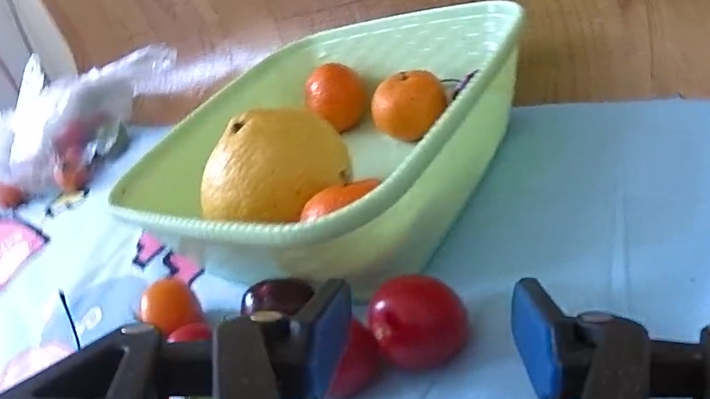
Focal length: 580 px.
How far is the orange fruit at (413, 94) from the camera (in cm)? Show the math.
Physical size ~ 3.6 cm
Endpoints: (383, 132), (432, 73)
Apparent size = sqrt((432 - 383)**2 + (132 - 73)**2) = 77 px
Depth = focal length * physical size / apparent size = 580 * 3.6 / 77 = 27.1 cm
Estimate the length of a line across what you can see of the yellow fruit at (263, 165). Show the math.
Physical size ~ 5.8 cm
Endpoints: (205, 165), (350, 165)
Apparent size = 350 - 205 = 145 px
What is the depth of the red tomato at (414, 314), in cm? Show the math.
Physical size ~ 2.9 cm
Endpoints: (394, 278), (442, 363)
Apparent size = sqrt((442 - 394)**2 + (363 - 278)**2) = 98 px
Depth = focal length * physical size / apparent size = 580 * 2.9 / 98 = 17.2 cm
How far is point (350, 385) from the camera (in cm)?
16.2
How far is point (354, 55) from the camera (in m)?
0.323
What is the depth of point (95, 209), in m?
0.366
